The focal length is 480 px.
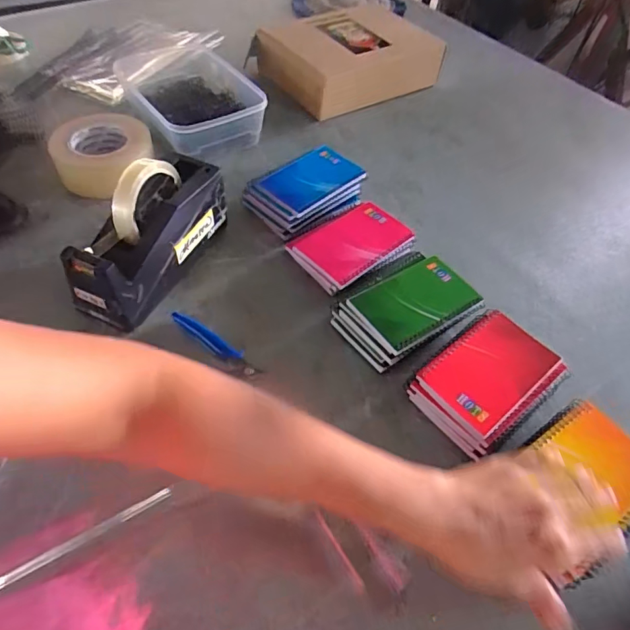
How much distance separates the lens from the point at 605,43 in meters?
1.67

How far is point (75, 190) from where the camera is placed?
0.64 metres

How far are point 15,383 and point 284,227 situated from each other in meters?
0.42

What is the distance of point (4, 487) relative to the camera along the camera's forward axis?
40.8cm

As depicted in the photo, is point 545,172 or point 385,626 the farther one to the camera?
point 545,172

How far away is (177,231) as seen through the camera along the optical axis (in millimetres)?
516

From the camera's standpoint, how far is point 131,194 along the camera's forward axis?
49.4 centimetres

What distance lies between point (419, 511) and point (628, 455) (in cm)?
24.5

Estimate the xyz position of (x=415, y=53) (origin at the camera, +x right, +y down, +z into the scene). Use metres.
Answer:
(0.178, -0.466, 0.851)

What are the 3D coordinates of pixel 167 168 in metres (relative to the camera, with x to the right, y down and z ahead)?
(-0.160, -0.158, 0.512)

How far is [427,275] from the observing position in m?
0.55

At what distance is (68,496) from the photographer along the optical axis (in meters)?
0.41

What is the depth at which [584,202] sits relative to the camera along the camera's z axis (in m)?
0.72

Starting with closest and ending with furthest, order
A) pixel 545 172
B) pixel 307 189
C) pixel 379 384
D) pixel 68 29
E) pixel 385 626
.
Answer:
1. pixel 385 626
2. pixel 379 384
3. pixel 307 189
4. pixel 545 172
5. pixel 68 29

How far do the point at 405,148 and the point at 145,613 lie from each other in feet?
2.18

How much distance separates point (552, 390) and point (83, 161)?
637 millimetres

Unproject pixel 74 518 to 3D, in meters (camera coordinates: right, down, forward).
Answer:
(-0.202, 0.171, 0.394)

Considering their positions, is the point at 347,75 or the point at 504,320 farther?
the point at 347,75

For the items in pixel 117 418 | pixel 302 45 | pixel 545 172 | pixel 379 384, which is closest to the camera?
pixel 117 418

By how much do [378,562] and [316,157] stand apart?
51.2cm

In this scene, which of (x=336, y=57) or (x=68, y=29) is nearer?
(x=336, y=57)

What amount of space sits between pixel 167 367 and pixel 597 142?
870mm

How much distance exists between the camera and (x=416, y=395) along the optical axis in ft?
1.53
